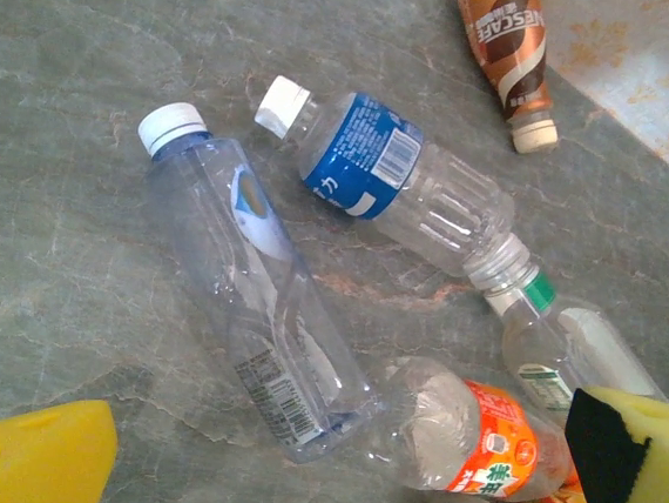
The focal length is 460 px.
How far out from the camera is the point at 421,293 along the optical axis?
1.009 feet

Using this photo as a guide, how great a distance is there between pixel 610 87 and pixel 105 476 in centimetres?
51.4

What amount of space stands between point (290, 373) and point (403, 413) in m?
0.060

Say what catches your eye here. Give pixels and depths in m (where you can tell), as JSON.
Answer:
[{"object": "clear white-capped bottle", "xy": [251, 288]}, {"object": "orange-labelled bottle", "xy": [468, 429], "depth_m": 0.228}, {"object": "blue-labelled bottle", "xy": [386, 176], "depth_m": 0.249}, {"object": "brown coffee bottle", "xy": [506, 41], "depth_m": 0.354}]

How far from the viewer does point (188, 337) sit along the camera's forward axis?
0.788 feet

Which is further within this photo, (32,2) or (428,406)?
(32,2)

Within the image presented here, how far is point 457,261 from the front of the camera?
0.283 metres

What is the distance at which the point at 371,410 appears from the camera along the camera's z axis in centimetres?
22.3

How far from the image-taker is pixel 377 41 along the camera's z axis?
0.354m

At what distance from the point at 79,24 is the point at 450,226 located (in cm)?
24.2

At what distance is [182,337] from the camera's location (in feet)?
0.783

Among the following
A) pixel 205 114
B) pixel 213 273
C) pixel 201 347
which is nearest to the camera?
pixel 213 273

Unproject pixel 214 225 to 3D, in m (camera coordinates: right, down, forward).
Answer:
(-0.055, -0.012, 0.211)

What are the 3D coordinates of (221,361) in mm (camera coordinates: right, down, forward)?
(-60, 58, 244)

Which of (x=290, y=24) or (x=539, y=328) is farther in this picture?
(x=290, y=24)

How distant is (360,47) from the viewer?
345mm

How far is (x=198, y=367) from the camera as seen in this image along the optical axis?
0.781 ft

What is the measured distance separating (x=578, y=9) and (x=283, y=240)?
1.182 feet
